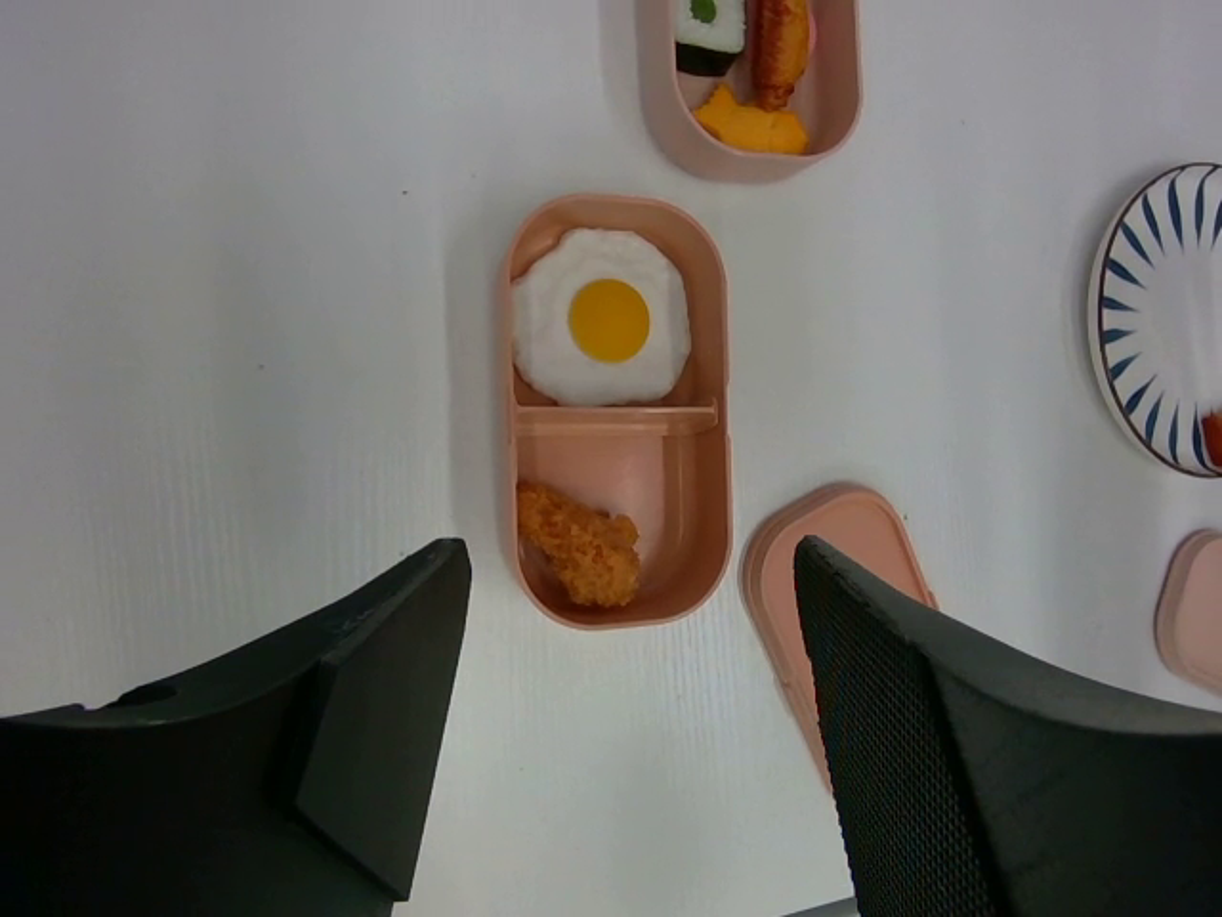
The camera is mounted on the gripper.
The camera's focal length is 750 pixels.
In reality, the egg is 8.4 centimetres wide.
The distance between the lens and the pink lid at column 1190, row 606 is 49.0 centimetres.
